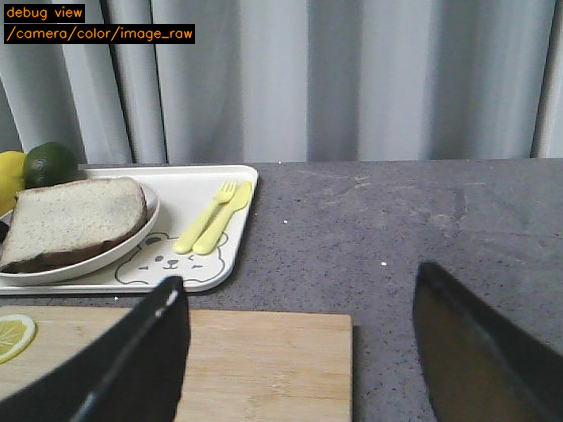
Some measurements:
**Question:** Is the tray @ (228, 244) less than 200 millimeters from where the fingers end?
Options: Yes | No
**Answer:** No

